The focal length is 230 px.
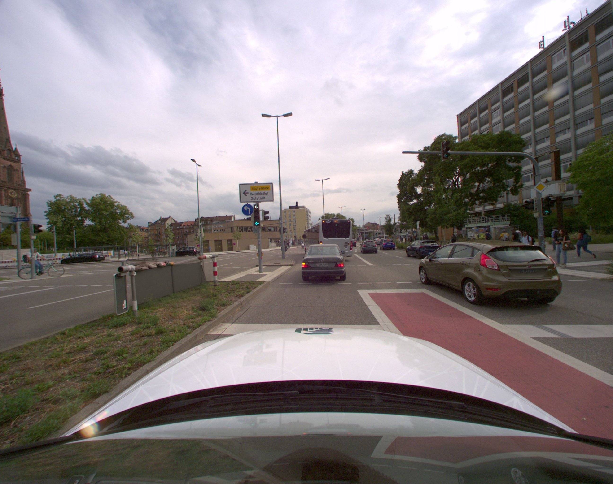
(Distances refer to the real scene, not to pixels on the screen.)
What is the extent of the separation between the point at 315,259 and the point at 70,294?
848cm

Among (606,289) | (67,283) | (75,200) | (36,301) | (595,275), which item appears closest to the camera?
(606,289)

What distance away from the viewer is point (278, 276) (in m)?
10.2

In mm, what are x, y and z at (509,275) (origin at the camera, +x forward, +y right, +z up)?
(4555, 3945, -691)

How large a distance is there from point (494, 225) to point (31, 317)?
128 ft

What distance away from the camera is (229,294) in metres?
6.53

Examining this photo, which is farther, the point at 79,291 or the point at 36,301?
the point at 79,291

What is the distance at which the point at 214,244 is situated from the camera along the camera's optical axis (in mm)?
54541

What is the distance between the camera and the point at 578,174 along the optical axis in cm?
1180

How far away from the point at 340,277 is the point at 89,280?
12.4 metres

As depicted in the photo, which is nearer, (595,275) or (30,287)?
(595,275)

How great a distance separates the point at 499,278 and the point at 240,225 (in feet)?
190

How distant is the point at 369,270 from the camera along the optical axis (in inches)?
466

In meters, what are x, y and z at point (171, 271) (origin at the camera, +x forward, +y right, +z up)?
(5.85, -3.57, -0.77)

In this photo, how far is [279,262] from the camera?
53.3 feet

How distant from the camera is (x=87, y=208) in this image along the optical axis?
7570 centimetres

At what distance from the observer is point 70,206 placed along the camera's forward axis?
236 ft

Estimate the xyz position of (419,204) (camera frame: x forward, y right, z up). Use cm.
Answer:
(4498, 2130, 693)

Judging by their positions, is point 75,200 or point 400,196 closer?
point 400,196

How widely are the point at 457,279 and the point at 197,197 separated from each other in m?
31.4

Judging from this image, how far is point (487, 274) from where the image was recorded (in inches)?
190

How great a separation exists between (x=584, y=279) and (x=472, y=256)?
17.9ft

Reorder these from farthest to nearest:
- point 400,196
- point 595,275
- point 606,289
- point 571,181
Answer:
point 400,196 → point 571,181 → point 595,275 → point 606,289
